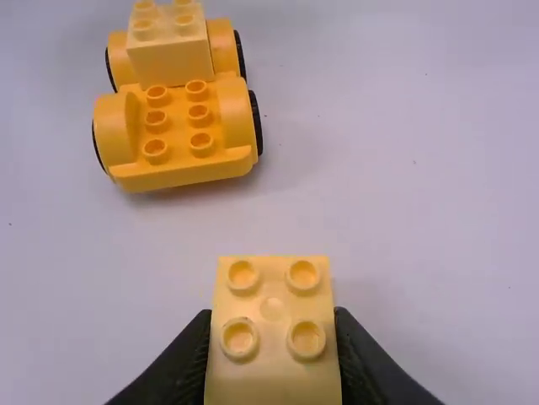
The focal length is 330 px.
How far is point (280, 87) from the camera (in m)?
0.169
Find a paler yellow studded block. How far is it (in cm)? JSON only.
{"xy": [272, 339], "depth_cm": 8.1}
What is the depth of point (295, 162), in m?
0.140
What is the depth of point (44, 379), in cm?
9.5
